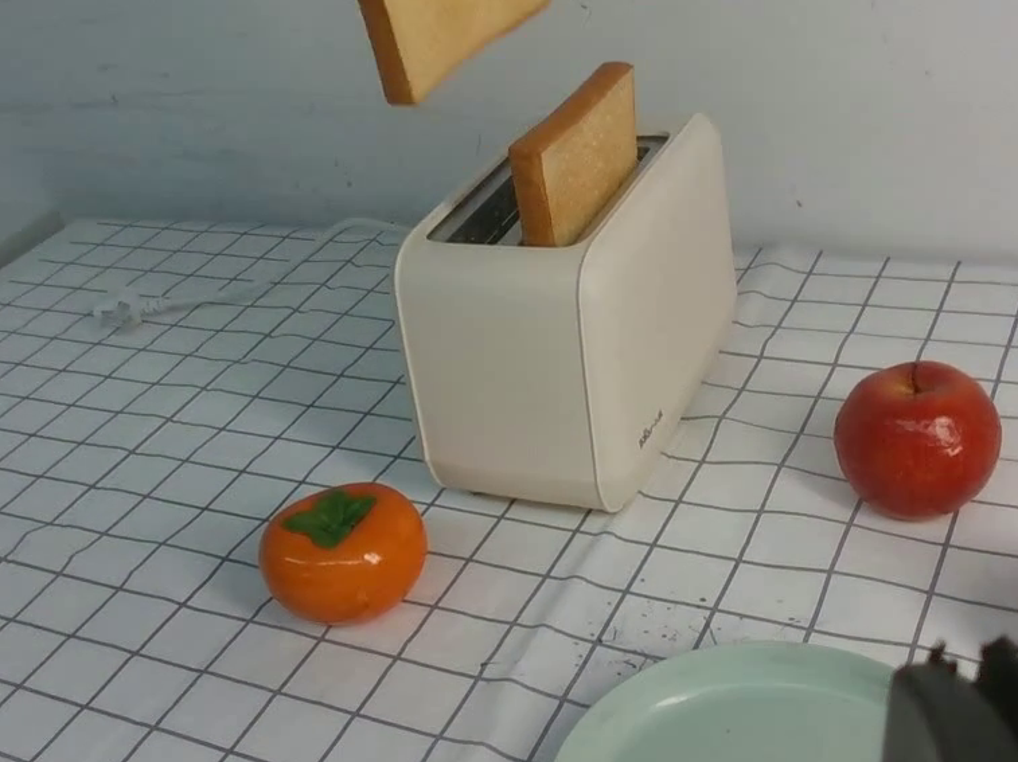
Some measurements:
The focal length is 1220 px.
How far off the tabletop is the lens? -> 422 mm
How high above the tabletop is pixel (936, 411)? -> 66 mm
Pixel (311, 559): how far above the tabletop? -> 53 mm
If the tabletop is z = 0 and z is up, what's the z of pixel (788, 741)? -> 0 mm
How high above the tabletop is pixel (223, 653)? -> 0 mm
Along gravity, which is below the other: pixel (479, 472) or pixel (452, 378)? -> pixel (479, 472)
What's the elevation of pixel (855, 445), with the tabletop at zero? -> 47 mm
